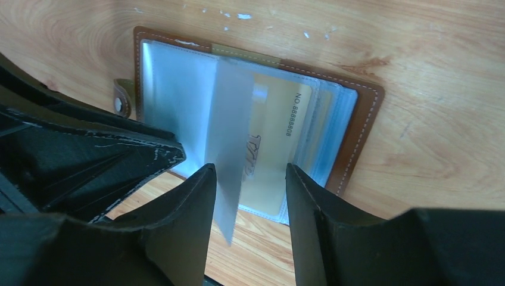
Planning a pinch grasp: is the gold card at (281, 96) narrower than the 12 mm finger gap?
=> nope
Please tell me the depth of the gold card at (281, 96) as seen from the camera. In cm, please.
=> 14.2 cm
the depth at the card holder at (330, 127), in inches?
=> 5.5 in
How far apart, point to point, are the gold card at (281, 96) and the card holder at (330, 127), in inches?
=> 1.3 in
